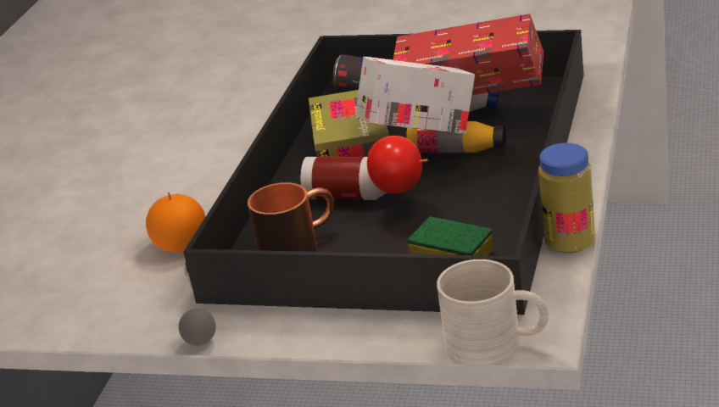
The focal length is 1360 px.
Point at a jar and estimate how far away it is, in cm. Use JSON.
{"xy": [566, 197], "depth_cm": 157.6}
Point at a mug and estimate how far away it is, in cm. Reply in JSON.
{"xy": [487, 319], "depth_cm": 143.2}
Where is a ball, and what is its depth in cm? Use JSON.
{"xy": [197, 326], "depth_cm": 154.0}
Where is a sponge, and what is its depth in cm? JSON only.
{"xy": [450, 238], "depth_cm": 161.7}
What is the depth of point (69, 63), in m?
2.331
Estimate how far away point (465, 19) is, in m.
2.253
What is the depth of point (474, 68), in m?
1.826
